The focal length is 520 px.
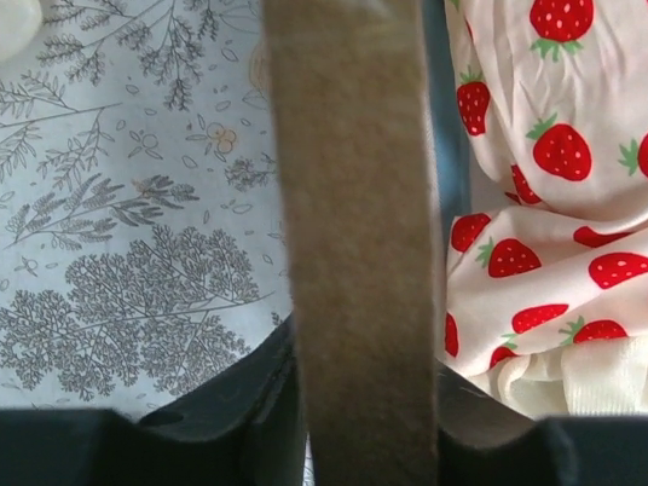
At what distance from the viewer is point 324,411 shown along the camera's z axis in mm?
60

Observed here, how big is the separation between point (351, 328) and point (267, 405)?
0.03 metres

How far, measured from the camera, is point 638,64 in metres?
0.13

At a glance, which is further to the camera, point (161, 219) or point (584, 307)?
point (161, 219)

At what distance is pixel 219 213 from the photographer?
0.983 ft

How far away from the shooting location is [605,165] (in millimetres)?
143

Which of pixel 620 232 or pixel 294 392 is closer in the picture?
pixel 294 392

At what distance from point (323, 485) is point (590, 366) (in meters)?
0.13

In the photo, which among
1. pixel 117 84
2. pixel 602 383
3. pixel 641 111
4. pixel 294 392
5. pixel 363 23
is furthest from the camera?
pixel 117 84

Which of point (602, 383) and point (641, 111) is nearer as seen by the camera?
point (641, 111)

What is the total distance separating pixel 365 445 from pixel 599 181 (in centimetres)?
12.1

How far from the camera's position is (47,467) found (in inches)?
1.25

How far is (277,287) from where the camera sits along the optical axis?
0.30 metres

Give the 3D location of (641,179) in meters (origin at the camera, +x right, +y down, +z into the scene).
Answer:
(0.089, -0.018, 0.141)

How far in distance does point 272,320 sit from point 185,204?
0.272 feet

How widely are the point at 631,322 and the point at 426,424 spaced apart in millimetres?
132

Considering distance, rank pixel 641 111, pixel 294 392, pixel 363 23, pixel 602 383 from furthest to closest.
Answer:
pixel 602 383, pixel 641 111, pixel 294 392, pixel 363 23

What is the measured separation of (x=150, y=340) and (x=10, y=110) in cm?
14.7

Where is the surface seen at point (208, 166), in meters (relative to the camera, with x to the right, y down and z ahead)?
(-0.064, -0.043, 0.297)

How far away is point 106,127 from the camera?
29.5 cm

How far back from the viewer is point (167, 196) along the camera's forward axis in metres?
0.30

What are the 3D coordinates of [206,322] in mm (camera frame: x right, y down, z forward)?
(-68, 46, 306)

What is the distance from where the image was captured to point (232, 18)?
29.0cm
